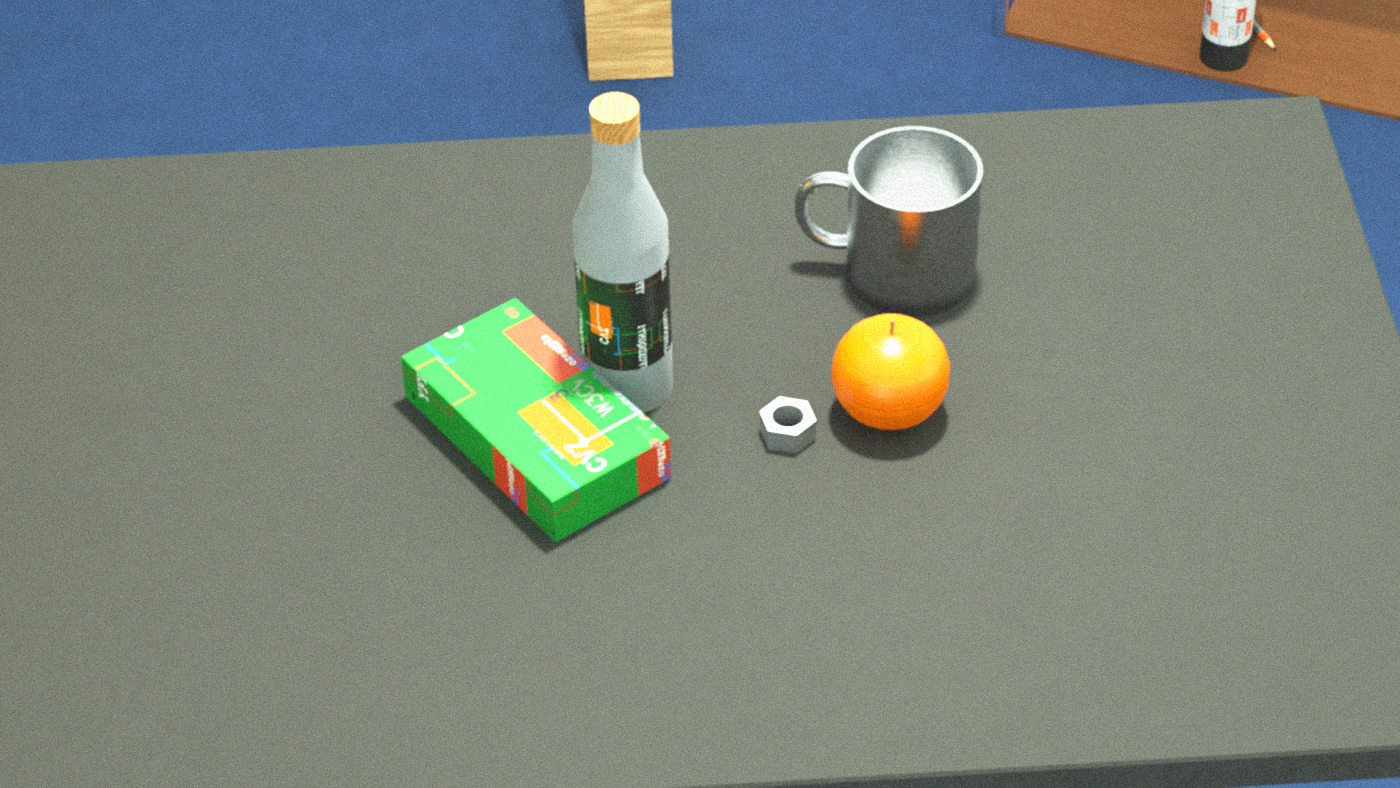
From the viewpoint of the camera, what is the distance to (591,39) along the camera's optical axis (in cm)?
367.6

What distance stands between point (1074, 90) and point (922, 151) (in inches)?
67.22

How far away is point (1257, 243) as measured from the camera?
206.6cm

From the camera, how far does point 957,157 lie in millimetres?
2016

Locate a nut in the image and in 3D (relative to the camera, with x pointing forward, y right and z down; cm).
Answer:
(787, 415), at (194.1, 5.7, 1.4)

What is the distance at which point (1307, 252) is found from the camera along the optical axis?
2058mm

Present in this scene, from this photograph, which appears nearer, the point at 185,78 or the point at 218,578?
the point at 218,578

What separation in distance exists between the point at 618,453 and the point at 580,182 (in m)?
0.315

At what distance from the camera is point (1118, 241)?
207.0cm

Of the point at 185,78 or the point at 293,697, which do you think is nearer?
the point at 293,697

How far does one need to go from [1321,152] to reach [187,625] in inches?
34.41

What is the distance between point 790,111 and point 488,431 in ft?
6.025

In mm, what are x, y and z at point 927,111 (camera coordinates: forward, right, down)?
(3669, 279, -346)

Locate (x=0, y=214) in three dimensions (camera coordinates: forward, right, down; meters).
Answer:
(2.112, -0.493, -0.127)

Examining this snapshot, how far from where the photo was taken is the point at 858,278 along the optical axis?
2.021 metres

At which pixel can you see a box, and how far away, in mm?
(536, 419), 1899 mm

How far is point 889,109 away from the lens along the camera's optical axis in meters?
3.673

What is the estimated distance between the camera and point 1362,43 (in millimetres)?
3741

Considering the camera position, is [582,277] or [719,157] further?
[719,157]
